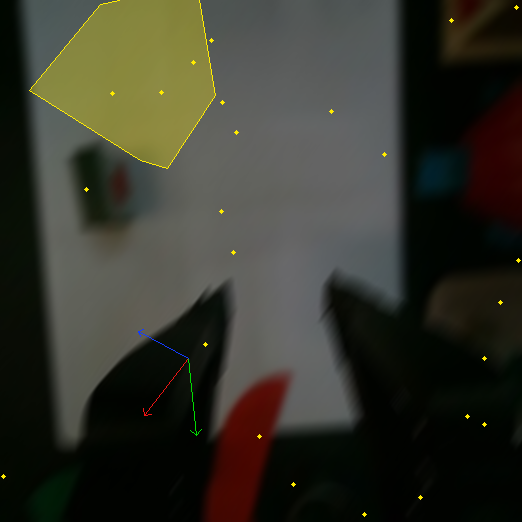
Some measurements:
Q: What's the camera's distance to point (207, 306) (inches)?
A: roughly 4.7 inches
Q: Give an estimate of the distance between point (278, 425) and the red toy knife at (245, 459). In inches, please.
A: roughly 1.3 inches
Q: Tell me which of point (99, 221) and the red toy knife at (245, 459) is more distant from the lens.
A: the red toy knife at (245, 459)
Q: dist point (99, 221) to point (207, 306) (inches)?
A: roughly 5.0 inches
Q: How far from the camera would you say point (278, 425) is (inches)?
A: roughly 9.8 inches
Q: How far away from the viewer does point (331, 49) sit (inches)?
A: roughly 9.2 inches
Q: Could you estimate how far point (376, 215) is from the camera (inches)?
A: roughly 9.5 inches
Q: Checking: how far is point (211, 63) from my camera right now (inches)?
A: roughly 9.2 inches
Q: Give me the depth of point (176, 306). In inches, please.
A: roughly 9.6 inches
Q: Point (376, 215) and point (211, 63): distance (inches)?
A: roughly 5.8 inches
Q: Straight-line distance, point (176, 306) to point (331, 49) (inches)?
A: roughly 7.2 inches
